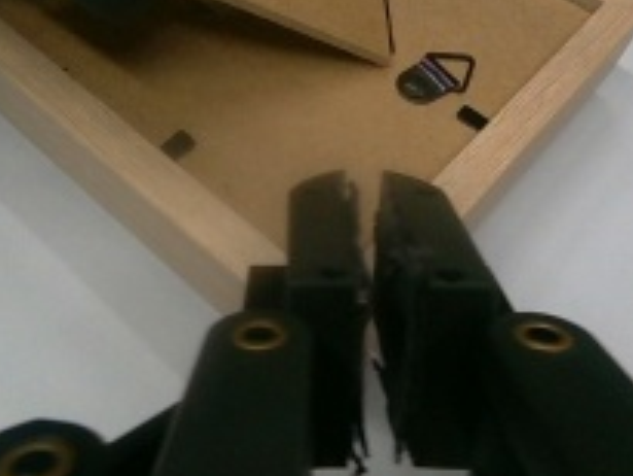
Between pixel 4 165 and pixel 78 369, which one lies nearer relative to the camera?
pixel 78 369

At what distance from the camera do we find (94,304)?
140 mm

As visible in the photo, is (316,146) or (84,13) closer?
(316,146)

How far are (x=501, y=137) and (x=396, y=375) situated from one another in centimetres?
5.9

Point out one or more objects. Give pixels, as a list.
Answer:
- metal hanger [430, 75]

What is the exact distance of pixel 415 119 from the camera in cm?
12.9

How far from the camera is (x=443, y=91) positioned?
13.5 cm

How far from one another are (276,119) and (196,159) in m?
0.018

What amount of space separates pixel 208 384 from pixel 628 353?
0.110m

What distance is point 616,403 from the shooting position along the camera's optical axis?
0.062 meters

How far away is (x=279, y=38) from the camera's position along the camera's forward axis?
14.3 cm

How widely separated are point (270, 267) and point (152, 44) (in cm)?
7.3

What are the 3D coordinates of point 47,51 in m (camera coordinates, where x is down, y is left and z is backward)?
(-0.040, 0.058, -0.141)

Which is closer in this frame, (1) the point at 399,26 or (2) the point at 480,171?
(2) the point at 480,171

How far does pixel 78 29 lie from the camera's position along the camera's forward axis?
0.144 metres

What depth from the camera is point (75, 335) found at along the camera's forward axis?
136mm

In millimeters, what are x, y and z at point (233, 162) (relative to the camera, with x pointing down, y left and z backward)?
(-14, 15, -120)

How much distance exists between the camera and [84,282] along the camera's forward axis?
142mm
